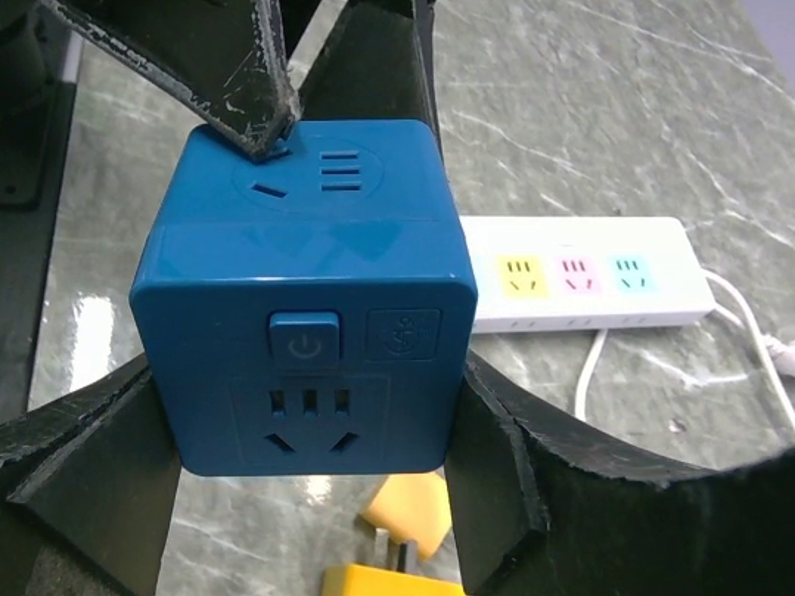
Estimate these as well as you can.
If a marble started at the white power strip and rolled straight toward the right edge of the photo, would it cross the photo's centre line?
no
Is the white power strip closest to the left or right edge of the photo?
right
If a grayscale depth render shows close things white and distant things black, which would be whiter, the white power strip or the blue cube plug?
the blue cube plug
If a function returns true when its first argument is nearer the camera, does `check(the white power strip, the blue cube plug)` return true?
no
